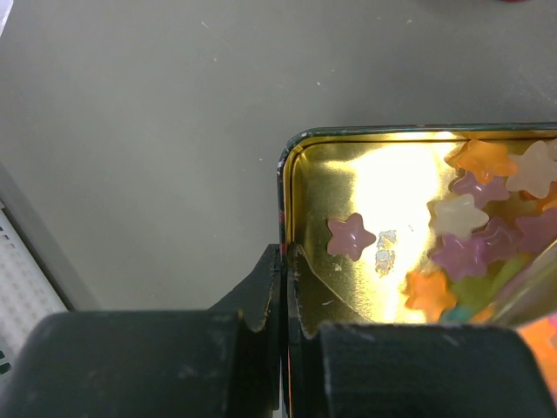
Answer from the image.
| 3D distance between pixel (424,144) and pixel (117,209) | 0.237 m |
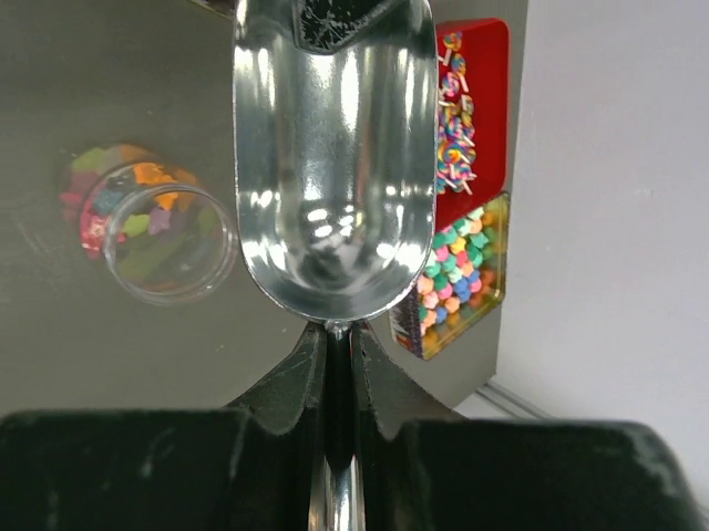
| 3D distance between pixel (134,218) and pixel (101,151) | 0.120 m |
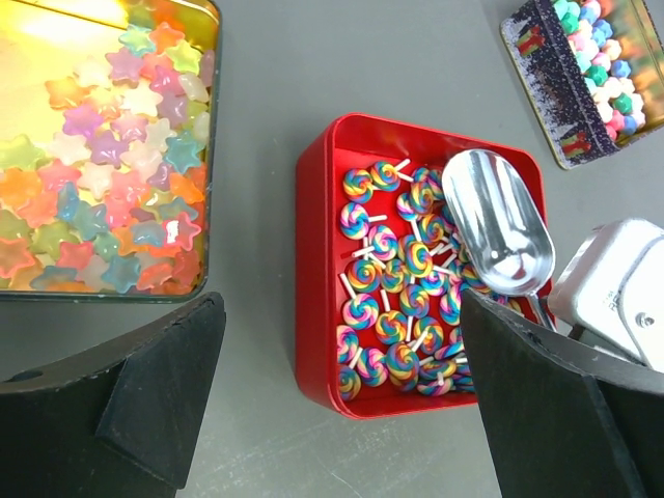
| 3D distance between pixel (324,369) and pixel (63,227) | 0.161 m |
